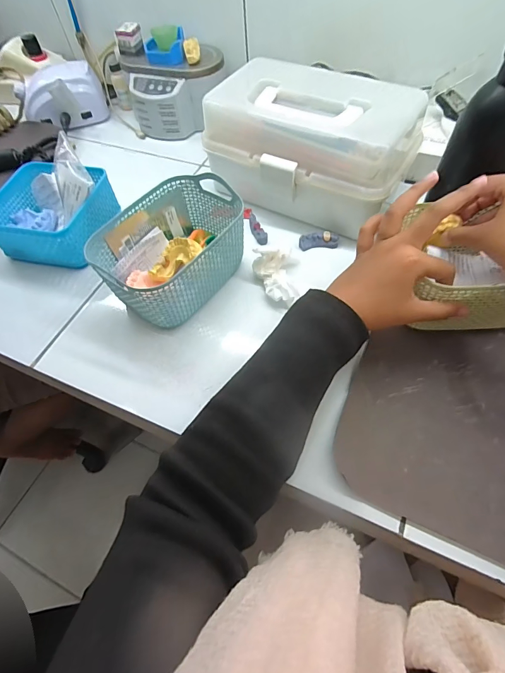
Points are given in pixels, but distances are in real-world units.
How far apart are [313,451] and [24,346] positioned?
0.341 metres

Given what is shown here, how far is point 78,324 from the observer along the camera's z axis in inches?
16.78

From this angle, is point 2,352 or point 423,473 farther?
point 2,352

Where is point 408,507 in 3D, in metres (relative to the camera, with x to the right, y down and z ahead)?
(0.131, 0.144, 0.294)

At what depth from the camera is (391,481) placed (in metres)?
0.306

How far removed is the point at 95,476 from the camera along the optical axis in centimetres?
114.3

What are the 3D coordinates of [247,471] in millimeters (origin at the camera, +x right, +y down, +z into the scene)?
(-4, 103, 268)

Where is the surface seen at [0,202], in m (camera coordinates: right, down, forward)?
(-0.326, -0.174, 0.455)

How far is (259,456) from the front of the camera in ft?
0.895

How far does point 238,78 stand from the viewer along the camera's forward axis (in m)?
0.446

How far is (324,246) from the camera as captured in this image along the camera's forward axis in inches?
17.93

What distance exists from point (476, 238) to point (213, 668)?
1.185 feet

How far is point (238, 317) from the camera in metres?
0.412

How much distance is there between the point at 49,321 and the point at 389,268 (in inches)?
15.28

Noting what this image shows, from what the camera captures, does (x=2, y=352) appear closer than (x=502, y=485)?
No

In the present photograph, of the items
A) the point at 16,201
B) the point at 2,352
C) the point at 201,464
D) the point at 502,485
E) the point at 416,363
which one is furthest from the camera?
the point at 16,201

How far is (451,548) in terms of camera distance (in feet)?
0.909

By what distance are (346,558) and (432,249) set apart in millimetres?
303

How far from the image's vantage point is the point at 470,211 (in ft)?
1.164

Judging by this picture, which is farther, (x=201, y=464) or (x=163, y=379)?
(x=163, y=379)

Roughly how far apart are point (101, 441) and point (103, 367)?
0.882 m

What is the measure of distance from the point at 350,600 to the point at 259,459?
105mm

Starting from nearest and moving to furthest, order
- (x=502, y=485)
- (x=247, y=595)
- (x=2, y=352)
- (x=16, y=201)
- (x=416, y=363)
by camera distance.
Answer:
(x=247, y=595) → (x=502, y=485) → (x=416, y=363) → (x=2, y=352) → (x=16, y=201)
